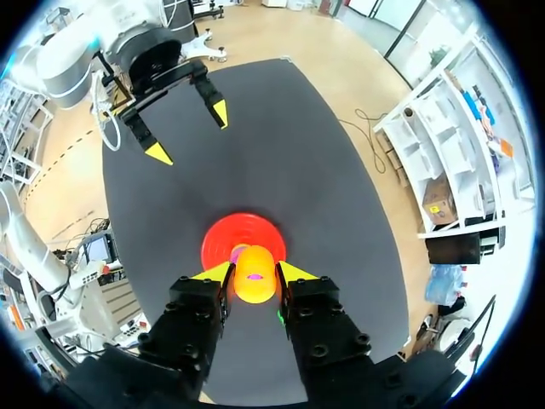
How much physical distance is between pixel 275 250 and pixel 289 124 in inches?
12.08

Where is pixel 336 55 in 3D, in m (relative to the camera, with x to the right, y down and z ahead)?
(0.946, -1.806, 1.581)

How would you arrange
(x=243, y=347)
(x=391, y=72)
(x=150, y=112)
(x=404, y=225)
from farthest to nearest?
(x=391, y=72) → (x=404, y=225) → (x=150, y=112) → (x=243, y=347)

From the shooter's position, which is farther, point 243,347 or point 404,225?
point 404,225

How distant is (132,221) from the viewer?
34.3 cm

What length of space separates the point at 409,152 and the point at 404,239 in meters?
0.766

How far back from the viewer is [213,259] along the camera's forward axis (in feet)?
1.074

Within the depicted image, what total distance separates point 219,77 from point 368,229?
597mm

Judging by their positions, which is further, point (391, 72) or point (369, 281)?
point (391, 72)

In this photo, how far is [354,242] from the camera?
39.0 centimetres

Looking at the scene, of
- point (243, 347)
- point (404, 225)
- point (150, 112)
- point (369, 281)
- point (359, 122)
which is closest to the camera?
point (243, 347)

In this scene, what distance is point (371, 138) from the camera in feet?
4.409

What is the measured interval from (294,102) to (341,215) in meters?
0.326

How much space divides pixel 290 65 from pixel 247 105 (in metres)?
0.253

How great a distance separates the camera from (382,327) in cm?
35.1

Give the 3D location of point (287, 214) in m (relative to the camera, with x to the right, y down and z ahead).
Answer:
(0.055, 0.033, 0.385)

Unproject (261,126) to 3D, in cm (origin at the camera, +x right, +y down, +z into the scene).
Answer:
(0.0, -17.9, 42.0)

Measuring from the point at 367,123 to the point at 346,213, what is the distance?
4.807 ft

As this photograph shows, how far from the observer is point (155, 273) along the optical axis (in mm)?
329

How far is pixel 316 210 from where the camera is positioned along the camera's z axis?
394 mm

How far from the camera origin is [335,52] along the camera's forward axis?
1597 mm

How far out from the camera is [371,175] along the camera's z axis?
127.0 cm

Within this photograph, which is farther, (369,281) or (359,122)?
(359,122)
